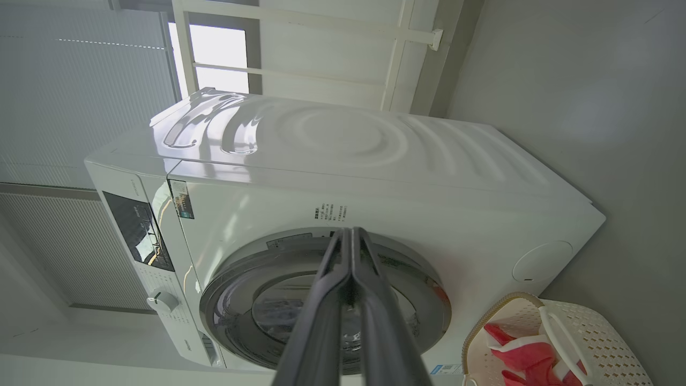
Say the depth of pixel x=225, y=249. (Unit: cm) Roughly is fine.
45
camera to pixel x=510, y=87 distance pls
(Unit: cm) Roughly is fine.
77
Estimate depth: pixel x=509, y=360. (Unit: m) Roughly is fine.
0.50
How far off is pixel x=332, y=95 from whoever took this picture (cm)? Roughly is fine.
132
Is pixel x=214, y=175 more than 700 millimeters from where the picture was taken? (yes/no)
no
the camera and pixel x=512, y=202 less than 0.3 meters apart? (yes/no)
no
